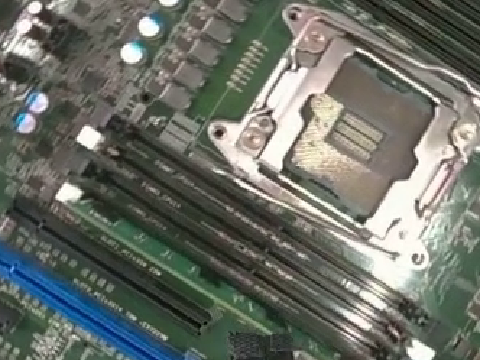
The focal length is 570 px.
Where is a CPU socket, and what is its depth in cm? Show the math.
Location: (359, 135)
Endpoints: (310, 220), (400, 50)
Size in pixels = √((400 − 310)² + (220 − 50)²) = 192 px
Physical size ≈ 7.8 cm
Depth = focal length × physical size ÷ size in pixels = 570 × 7.8 ÷ 192 = 23.2 cm
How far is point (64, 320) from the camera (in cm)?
23.0
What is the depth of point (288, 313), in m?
0.228
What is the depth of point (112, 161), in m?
0.229
